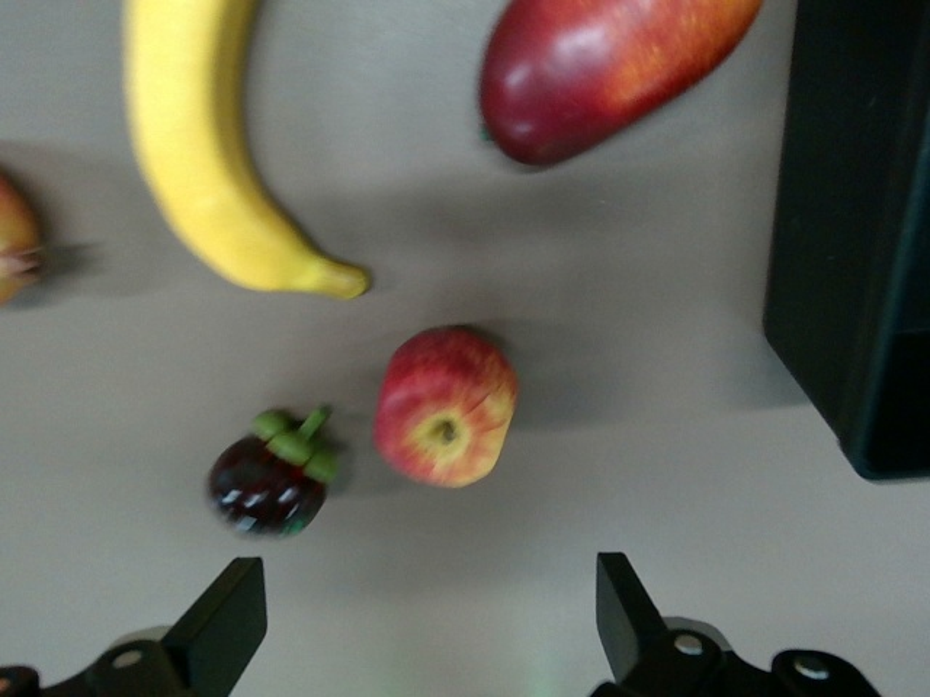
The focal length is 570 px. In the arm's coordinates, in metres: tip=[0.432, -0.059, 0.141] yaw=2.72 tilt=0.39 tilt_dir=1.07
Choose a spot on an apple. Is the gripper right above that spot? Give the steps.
Apple: pixel (446, 400)
Where the gripper would land: (452, 400)
Gap right in the picture ≈ -0.002 m
Gap up in the picture ≈ 0.000 m
Picture right, in the arm's axes = (cos(yaw), sin(yaw)) = (cos(2.72), sin(2.72)) = (-0.912, 0.409)
Picture up, in the arm's axes = (-sin(yaw), cos(yaw)) = (-0.409, -0.912)
Move = gap right × picture right + gap up × picture up = -0.002 × (-0.912, 0.409) + 0.000 × (-0.409, -0.912) = (0.002, -0.001) m
Goal = tip + move = (0.432, -0.059) + (0.002, -0.001) = (0.434, -0.060) m
Distance to move = √(0.002² + (-0.001)²) = 0.002 m
Lined up (within 0.02 m)? 0.002 < 0.02, so yes
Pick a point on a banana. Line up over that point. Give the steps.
Banana: pixel (185, 47)
Where the gripper would land: (452, 400)
Gap right in the picture ≈ -0.097 m
Gap up in the picture ≈ 0.138 m
Picture right, in the arm's axes = (cos(yaw), sin(yaw)) = (cos(2.72), sin(2.72)) = (-0.912, 0.409)
Picture up, in the arm's axes = (-sin(yaw), cos(yaw)) = (-0.409, -0.912)
Move = gap right × picture right + gap up × picture up = -0.097 × (-0.912, 0.409) + 0.138 × (-0.409, -0.912) = (0.032, -0.166) m
Goal = tip + move = (0.432, -0.059) + (0.032, -0.166) = (0.464, -0.225) m
Distance to move = √(0.032² + (-0.166)²) = 0.169 m
Lined up to begin with (within 0.02 m)? 0.169 ≥ 0.02, so no
